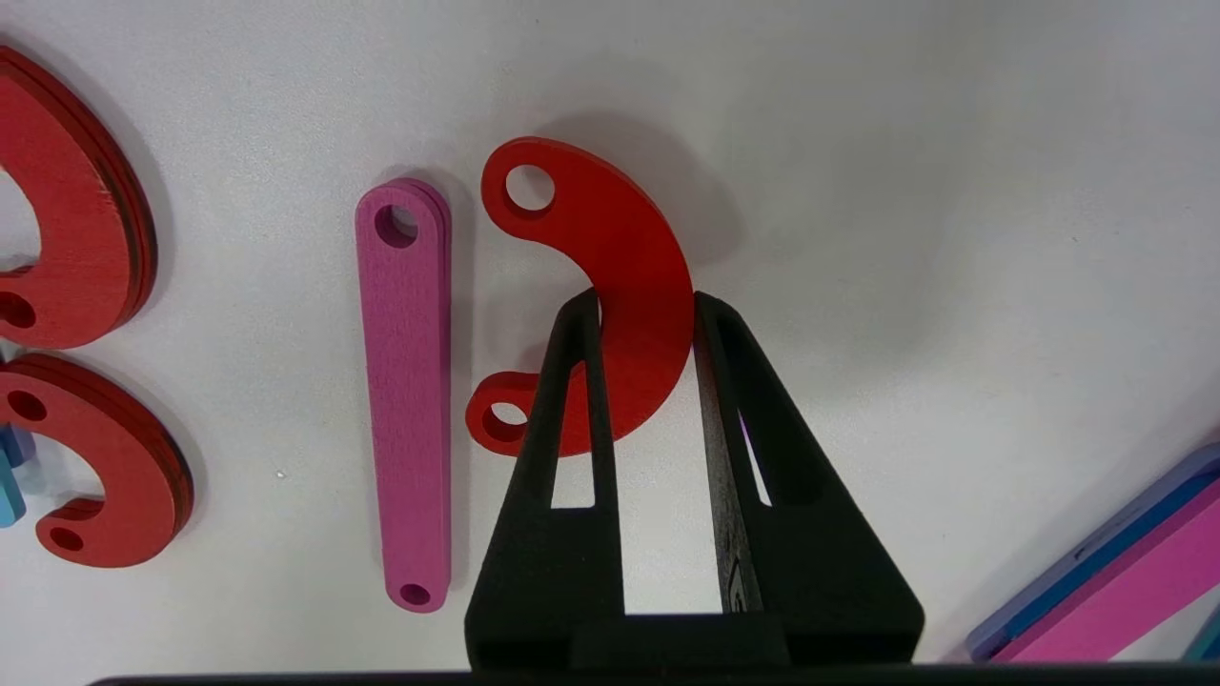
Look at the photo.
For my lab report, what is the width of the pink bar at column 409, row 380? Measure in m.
about 0.019 m
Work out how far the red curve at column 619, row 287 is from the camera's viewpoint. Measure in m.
about 0.121 m
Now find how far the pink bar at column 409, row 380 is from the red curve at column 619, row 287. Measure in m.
about 0.057 m
